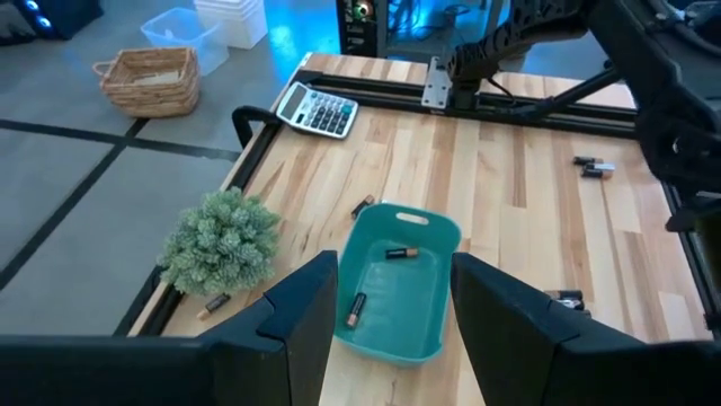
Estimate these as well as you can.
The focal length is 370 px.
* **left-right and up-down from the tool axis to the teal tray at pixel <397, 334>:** 3.3 cm right; 27.3 cm down.
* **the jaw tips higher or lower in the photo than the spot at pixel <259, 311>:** Higher.
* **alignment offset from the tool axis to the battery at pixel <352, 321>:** 2.7 cm left; 25.8 cm down.
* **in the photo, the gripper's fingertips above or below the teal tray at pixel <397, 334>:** Above.
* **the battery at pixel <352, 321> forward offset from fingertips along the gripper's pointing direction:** 31.3 cm.
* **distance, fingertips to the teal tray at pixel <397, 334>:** 41.2 cm.
